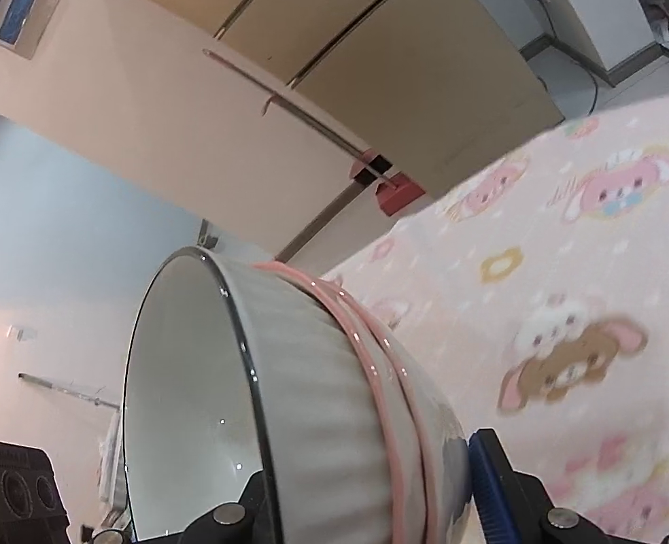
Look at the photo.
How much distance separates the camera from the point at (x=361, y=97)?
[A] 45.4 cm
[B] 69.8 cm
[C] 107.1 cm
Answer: C
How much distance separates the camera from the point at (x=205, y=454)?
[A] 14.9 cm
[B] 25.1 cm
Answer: A
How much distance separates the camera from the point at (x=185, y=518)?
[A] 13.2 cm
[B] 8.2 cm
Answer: A
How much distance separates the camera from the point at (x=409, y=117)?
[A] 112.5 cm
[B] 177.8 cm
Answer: A
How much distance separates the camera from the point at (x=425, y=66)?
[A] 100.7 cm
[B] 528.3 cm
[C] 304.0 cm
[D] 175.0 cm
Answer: A
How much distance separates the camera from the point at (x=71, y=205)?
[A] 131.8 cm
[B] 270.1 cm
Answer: B
